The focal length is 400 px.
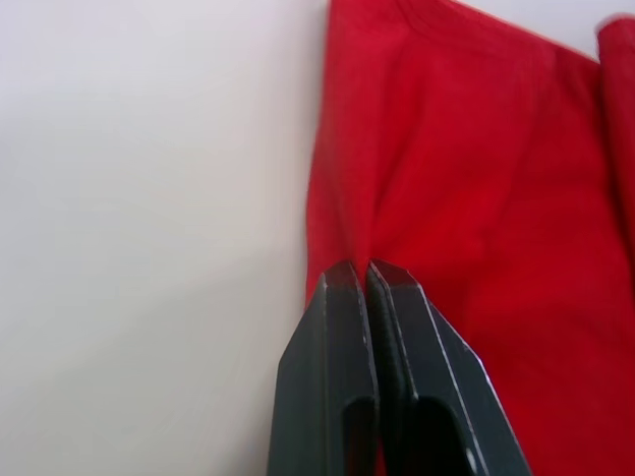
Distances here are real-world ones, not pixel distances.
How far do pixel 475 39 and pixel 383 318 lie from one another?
0.135 metres

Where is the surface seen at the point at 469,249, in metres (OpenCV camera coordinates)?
(0.041, 0.003, 0.109)

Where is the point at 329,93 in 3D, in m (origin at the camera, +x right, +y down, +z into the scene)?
(0.003, -0.041, 0.112)

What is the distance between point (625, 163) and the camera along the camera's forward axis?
15.2cm

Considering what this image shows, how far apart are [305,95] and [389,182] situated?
0.140 feet

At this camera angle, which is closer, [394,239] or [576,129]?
[394,239]

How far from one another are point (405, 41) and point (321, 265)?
93 millimetres

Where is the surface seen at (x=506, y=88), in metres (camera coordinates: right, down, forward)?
(0.072, -0.057, 0.152)

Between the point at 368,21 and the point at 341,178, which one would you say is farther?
the point at 368,21

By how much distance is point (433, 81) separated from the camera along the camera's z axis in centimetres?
13.8

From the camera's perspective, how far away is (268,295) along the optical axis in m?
0.102

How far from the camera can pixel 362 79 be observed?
111 millimetres

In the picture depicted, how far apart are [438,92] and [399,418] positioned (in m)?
0.113

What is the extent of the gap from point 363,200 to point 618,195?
12.2 cm

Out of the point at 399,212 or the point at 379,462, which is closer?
the point at 379,462

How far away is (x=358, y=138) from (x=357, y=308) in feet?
0.159

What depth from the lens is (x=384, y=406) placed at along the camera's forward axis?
0.063m

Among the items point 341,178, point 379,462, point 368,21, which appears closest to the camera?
point 379,462

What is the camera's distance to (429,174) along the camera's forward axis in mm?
116

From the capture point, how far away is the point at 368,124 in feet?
0.337

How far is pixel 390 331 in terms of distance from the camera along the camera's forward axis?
6.5 cm

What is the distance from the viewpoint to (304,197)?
0.115 metres

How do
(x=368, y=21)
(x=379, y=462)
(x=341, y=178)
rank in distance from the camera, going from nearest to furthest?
(x=379, y=462)
(x=341, y=178)
(x=368, y=21)
